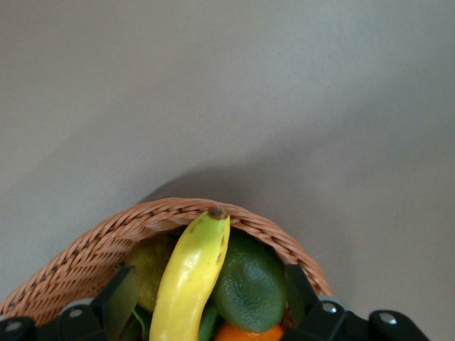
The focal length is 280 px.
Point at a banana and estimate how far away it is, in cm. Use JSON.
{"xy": [196, 259], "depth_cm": 18.3}
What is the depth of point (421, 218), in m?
0.27
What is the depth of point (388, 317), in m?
0.10
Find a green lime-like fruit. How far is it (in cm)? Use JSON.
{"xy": [249, 294], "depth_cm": 20.7}
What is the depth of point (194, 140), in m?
0.27
